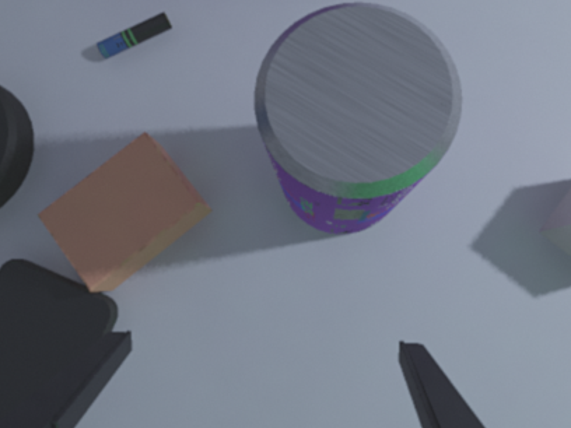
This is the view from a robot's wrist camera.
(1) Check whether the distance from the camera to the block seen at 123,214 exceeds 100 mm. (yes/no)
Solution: yes
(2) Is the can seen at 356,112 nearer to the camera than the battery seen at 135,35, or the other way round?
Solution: can
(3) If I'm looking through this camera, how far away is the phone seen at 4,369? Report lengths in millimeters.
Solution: 258
